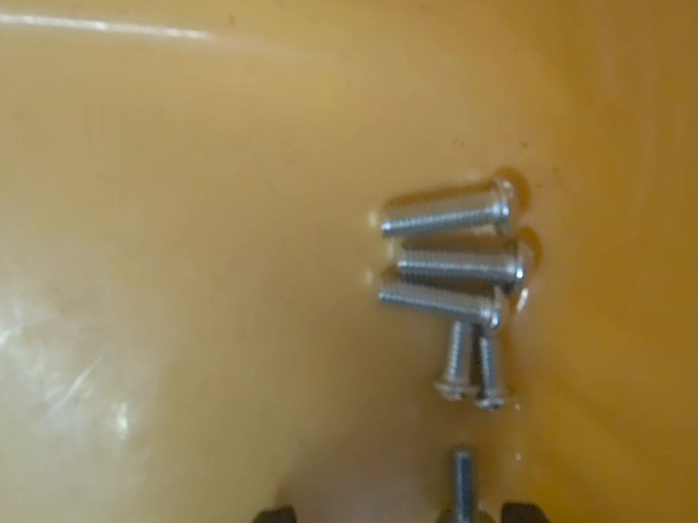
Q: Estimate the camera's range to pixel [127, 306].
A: 9.2 cm.
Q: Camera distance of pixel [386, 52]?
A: 8.7 cm.
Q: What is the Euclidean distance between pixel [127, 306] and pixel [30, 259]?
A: 1.6 cm.
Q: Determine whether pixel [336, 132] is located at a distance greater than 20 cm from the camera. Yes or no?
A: No.
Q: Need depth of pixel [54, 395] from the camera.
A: 9.4 cm.
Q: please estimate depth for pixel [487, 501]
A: 11.0 cm.
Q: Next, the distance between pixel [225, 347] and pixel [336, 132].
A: 4.0 cm.
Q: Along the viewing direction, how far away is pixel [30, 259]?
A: 8.8 cm.
